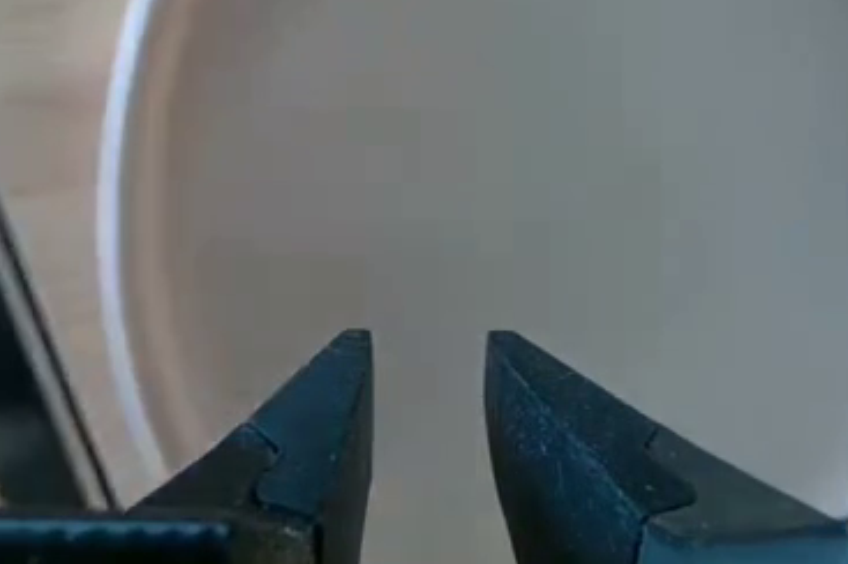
To aim the arm at the pinkish plate at column 620, row 88, jog it 1.6 inches to the right and 1.2 inches up.
Along the tool axis, the pinkish plate at column 620, row 88 sits beyond the tool tip by 2.2 inches.
